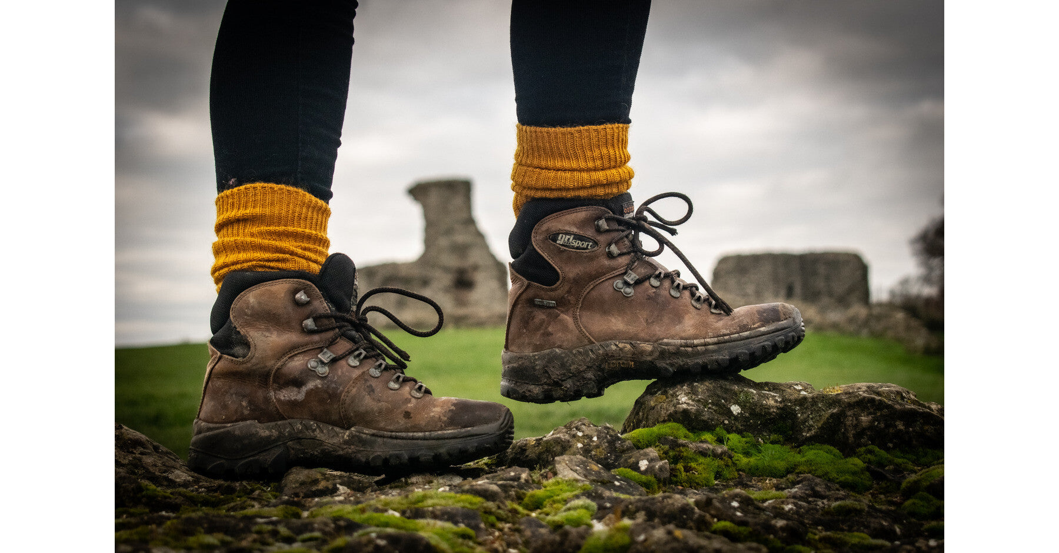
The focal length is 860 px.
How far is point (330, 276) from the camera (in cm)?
77.5
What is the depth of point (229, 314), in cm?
75.9
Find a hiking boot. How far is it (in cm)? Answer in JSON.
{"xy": [324, 383], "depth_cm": 75.3}
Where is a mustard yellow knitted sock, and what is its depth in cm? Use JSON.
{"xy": [571, 162], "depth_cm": 82.3}
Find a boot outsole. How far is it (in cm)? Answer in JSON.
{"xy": [333, 446], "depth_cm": 74.5}
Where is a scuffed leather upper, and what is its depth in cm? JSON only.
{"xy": [308, 391], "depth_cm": 75.0}
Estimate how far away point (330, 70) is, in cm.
76.6
